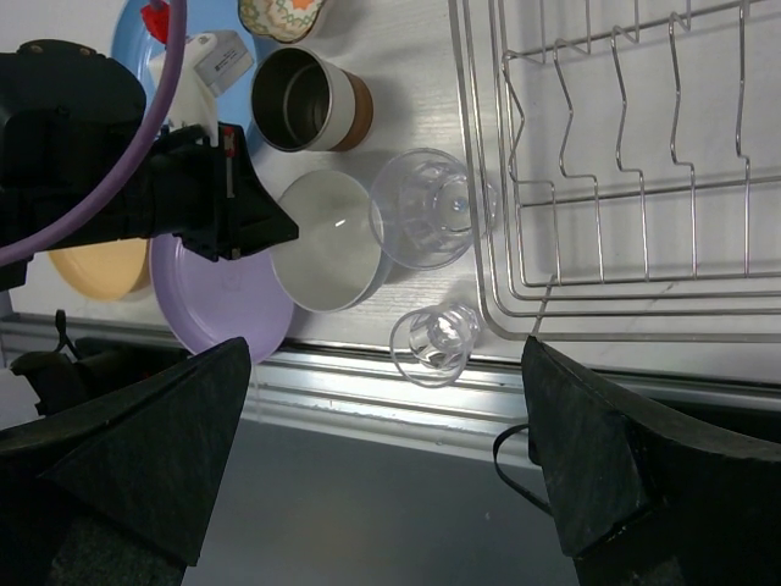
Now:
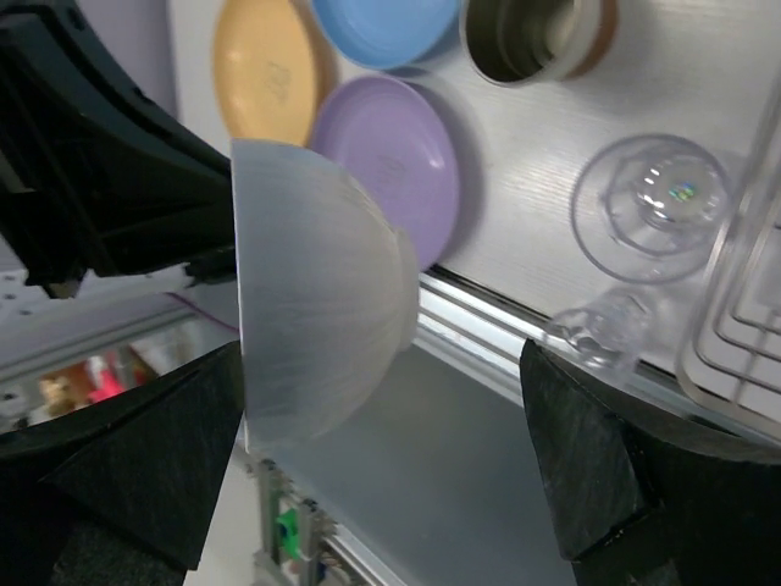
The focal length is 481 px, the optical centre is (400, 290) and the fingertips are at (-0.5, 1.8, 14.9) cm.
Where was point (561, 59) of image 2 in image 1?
[329, 122]
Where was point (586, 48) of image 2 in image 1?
[349, 117]
